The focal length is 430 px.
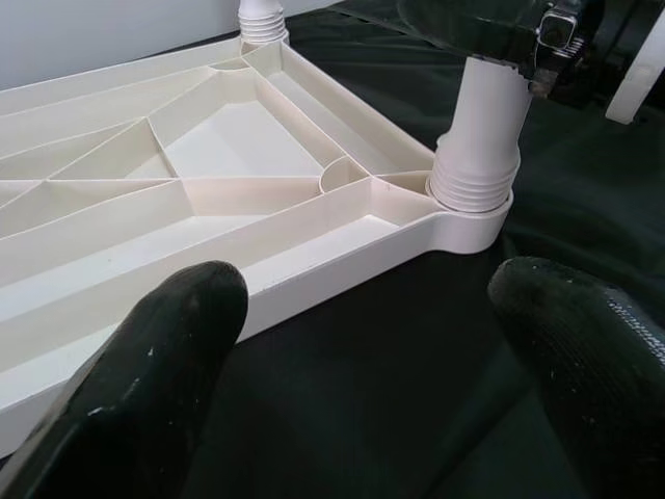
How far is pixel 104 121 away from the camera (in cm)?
33.3

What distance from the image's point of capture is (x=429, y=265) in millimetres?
241

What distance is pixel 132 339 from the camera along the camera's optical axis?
2.48 inches

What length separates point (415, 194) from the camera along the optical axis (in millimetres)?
238

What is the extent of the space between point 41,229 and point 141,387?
0.226 meters

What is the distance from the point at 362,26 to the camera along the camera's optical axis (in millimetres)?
529

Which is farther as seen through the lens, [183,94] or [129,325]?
[183,94]

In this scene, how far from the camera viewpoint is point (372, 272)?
0.234m

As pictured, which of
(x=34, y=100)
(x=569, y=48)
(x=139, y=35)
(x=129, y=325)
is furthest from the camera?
(x=139, y=35)

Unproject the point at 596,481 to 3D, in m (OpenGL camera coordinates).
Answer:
(0.041, -0.037, -0.066)

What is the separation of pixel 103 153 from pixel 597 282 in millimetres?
302

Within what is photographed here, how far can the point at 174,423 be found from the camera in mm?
63

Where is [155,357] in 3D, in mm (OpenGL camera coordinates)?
(-27, -16, -61)

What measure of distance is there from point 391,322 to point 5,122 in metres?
0.320

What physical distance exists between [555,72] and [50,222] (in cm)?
26.0

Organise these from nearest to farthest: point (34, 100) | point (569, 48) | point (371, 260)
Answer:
1. point (569, 48)
2. point (371, 260)
3. point (34, 100)

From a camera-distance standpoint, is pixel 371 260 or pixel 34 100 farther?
pixel 34 100

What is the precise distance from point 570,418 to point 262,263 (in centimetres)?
18.8

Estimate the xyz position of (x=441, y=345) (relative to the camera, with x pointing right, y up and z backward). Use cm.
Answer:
(5.1, -4.7, -20.6)

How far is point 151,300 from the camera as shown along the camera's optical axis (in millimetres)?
71

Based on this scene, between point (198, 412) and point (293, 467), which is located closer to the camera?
point (198, 412)

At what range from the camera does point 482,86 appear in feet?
0.631
